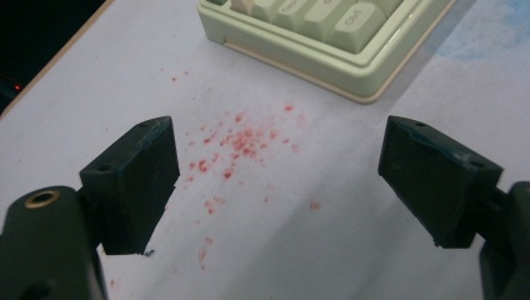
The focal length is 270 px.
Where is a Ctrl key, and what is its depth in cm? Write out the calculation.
Pixel: (358, 26)
Edges: (343, 17), (369, 39)
Size in the image = sqrt((369 - 343)^2 + (39 - 17)^2) = 34 px
Actual size: about 1.6 cm
Depth = focal length * actual size / size in the image = 270 * 1.6 / 34 = 12.7 cm
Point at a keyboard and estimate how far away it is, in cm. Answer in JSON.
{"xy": [343, 43], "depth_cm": 12.4}
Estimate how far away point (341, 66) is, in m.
0.124
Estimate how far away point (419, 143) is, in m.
0.080
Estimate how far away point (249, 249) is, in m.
0.126
